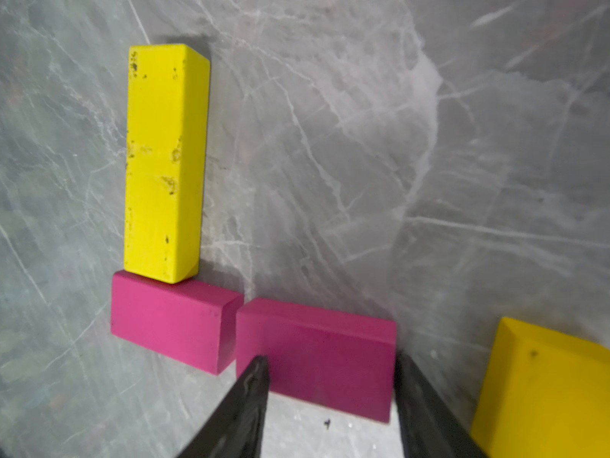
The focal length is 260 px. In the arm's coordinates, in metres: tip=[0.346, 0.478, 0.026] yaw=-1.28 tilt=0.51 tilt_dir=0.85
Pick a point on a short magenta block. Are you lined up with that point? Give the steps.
Short magenta block: pixel (329, 352)
Where the gripper would land: (322, 370)
Error right in the image ≈ 0.004 m
Error up in the image ≈ 0.010 m
Image right, in the arm's axes = (cos(yaw), sin(yaw)) = (cos(-1.28), sin(-1.28)) = (0.287, -0.958)
Image up, in the arm's axes = (-sin(yaw), cos(yaw)) = (0.958, 0.287)
Move = error right · image right + error up · image up = 0.004 · (0.287, -0.958) + 0.010 · (0.958, 0.287) = (0.011, -0.001) m
Target = tip + move = (0.346, 0.478) + (0.011, -0.001) = (0.357, 0.477) m
Length of the move = √(0.011² + (-0.001)²) = 0.011 m
Lined up (within 0.02 m)? 0.011 < 0.02, so yes
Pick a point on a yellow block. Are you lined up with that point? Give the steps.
Yellow block: pixel (169, 70)
Where the gripper would land: (322, 370)
Error right in the image ≈ -0.059 m
Error up in the image ≈ 0.105 m
Image right, in the arm's axes = (cos(yaw), sin(yaw)) = (cos(-1.28), sin(-1.28)) = (0.287, -0.958)
Image up, in the arm's axes = (-sin(yaw), cos(yaw)) = (0.958, 0.287)
Move = error right · image right + error up · image up = -0.059 · (0.287, -0.958) + 0.105 · (0.958, 0.287) = (0.084, 0.087) m
Target = tip + move = (0.346, 0.478) + (0.084, 0.087) = (0.430, 0.565) m
Length of the move = √(0.084² + 0.087²) = 0.121 m
Lined up (within 0.02 m)? 0.121 ≥ 0.02, so no
